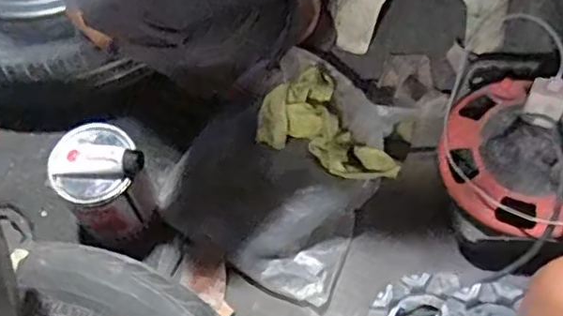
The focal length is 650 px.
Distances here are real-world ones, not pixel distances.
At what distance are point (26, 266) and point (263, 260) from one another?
273mm

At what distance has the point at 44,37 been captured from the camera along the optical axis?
0.809 meters

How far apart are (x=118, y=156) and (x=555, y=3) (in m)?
0.657

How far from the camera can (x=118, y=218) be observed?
79.2cm

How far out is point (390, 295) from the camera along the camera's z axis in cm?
74.7

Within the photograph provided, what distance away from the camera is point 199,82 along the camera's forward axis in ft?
2.794

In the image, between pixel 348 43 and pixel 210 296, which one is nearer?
pixel 210 296

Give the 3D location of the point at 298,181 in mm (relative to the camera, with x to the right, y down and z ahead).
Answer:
(21, 29, 799)

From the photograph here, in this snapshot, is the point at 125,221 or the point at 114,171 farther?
the point at 125,221

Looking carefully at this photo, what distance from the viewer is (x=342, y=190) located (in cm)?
76.0

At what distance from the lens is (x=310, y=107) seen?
805 millimetres

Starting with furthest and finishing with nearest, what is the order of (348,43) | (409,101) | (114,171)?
(348,43)
(409,101)
(114,171)

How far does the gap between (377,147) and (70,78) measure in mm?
394

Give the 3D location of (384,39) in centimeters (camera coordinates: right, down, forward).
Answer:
(14.5, -16.6, 91.2)

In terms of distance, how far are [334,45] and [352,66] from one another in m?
0.040

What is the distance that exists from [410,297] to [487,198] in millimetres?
145

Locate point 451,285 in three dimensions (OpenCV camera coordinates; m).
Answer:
(0.198, 0.148, 0.753)

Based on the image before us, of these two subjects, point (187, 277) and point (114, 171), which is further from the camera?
point (187, 277)

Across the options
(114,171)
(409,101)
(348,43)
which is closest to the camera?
(114,171)

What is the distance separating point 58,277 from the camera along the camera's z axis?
0.642 metres

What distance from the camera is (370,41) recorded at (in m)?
0.915

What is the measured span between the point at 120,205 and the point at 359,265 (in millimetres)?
300

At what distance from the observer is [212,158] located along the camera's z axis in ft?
2.624
